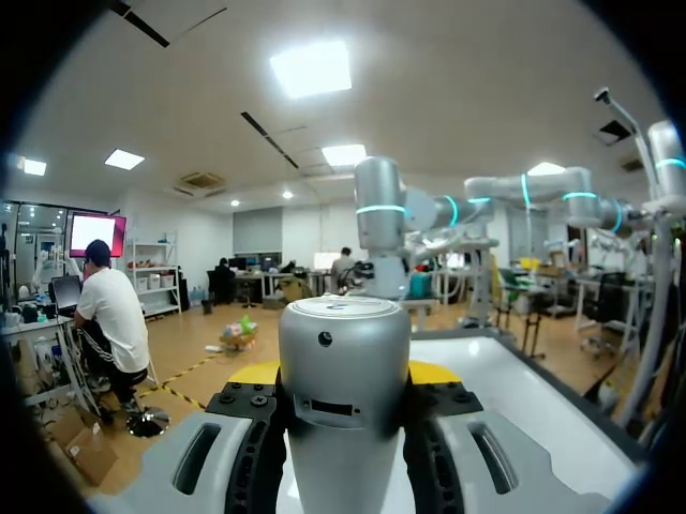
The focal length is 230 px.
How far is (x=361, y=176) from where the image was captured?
1.416ft

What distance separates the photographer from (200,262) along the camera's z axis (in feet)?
15.24

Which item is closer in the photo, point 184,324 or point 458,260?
point 184,324

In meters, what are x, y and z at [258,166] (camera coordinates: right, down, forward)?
(-1.462, -1.610, 3.257)

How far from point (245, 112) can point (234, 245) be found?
4198 millimetres

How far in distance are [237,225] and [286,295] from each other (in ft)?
9.55

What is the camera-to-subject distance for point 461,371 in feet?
1.51

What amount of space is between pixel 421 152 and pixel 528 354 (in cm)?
305.7

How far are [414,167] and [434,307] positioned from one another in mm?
2721

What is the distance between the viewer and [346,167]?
12.123 ft

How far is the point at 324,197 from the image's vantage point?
16.372 ft

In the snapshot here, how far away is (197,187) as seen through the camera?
3623 millimetres

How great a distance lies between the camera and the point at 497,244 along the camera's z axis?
1.83 metres

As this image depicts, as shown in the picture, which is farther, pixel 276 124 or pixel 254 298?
pixel 254 298

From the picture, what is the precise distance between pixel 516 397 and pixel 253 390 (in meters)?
0.48

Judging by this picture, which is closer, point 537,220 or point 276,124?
point 276,124

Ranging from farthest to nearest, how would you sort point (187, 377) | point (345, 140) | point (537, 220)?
1. point (537, 220)
2. point (345, 140)
3. point (187, 377)

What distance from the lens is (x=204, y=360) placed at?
1.93 meters

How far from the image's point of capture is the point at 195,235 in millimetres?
4473

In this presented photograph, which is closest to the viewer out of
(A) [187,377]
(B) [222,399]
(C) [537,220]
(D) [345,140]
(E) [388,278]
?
(B) [222,399]

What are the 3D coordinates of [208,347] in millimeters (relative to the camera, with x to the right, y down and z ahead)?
(-1725, 1018, 2284)

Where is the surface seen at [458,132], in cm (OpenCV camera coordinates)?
(141.2, -171.4, 231.5)

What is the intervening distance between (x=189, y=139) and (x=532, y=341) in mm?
4896
